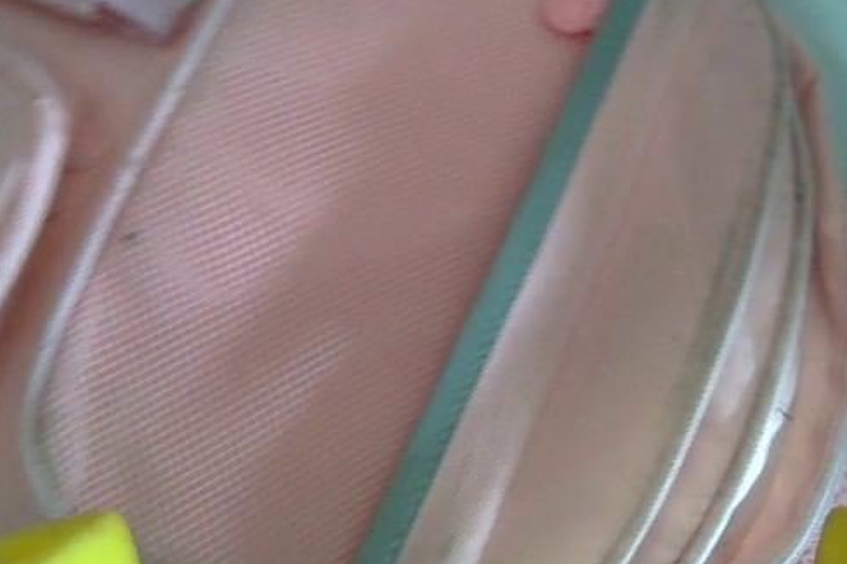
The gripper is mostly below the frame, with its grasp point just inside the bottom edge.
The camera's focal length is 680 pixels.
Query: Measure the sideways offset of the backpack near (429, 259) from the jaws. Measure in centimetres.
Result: Left 1.1 cm
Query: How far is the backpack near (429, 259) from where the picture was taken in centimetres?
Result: 17.0 cm
